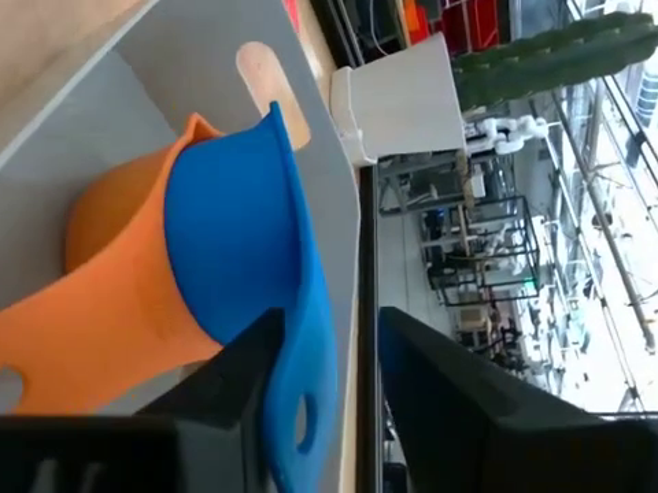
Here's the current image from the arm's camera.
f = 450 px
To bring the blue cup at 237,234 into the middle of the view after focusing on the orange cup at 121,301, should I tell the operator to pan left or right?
right
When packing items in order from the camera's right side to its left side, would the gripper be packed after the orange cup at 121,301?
no
